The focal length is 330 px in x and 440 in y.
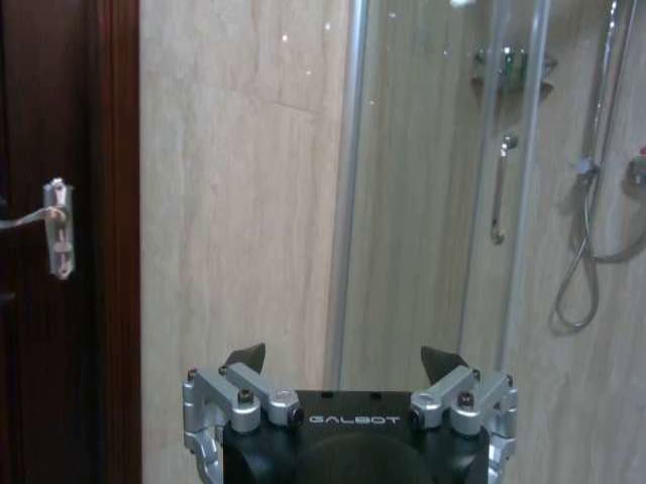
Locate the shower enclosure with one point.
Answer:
(434, 202)

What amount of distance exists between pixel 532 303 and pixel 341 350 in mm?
784

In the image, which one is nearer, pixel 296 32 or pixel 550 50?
pixel 296 32

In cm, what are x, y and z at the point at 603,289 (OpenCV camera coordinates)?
(91.6, 11.3, 108.1)

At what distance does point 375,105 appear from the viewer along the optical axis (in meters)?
0.75

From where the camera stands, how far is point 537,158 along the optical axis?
116.6cm

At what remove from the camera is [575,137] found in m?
1.14

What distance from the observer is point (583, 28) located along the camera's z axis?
3.671ft

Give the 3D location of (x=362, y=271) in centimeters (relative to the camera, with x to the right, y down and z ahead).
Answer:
(8.7, 4.8, 77.9)

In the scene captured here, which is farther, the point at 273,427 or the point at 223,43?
the point at 223,43

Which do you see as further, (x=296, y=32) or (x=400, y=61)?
(x=296, y=32)

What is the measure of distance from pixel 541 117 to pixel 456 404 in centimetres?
133.8

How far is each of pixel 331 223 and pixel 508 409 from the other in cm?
78.9

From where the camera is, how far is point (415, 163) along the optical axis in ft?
2.30

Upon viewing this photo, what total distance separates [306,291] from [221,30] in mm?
526

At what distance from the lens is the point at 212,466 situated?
0.15 metres

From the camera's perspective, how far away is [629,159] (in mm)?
1039

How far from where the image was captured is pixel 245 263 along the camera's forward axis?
804 mm
